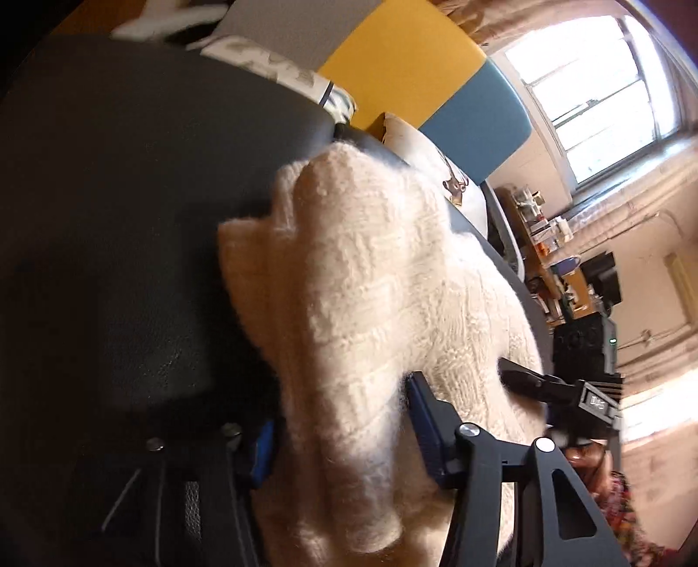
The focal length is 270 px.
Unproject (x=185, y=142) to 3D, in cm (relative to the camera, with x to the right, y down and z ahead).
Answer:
(-11.3, -11.4, 13.6)

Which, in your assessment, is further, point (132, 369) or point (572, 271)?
point (572, 271)

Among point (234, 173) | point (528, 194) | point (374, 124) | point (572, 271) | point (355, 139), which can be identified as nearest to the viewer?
point (234, 173)

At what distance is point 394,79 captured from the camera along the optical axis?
60.0 cm

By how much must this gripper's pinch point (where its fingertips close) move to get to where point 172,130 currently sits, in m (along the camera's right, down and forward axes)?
(-0.126, -0.161, 0.001)

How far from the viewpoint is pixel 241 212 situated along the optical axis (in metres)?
0.147

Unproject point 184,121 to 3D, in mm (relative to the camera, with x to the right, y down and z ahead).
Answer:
(-124, -139, 140)

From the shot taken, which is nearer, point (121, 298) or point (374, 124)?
point (121, 298)

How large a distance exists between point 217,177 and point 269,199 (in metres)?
0.039

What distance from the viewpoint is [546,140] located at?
3.093 feet

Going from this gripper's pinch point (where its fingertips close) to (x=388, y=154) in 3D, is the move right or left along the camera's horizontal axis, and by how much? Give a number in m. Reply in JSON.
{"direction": "right", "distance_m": 0.053}

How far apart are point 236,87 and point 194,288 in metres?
0.232

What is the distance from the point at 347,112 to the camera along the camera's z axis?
546 millimetres

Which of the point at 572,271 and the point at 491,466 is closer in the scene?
the point at 491,466

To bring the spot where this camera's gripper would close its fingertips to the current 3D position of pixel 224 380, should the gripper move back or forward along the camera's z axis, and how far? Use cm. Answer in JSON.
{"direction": "back", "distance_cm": 2.3}

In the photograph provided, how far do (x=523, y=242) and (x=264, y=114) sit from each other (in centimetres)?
138.8

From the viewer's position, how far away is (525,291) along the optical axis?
0.574 metres

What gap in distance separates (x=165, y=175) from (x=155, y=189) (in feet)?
0.046

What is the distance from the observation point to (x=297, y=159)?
19.9cm

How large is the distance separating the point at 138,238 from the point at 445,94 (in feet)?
3.106

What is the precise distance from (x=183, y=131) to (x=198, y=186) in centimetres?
6.0

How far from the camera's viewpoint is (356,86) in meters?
0.618

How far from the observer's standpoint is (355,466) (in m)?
0.080

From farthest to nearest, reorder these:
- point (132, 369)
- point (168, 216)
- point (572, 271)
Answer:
point (572, 271), point (168, 216), point (132, 369)

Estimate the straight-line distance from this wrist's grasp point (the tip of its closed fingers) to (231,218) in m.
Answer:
0.109

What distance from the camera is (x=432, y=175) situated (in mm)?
680

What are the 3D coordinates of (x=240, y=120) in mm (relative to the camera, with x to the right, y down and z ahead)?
(-91, -159, 176)
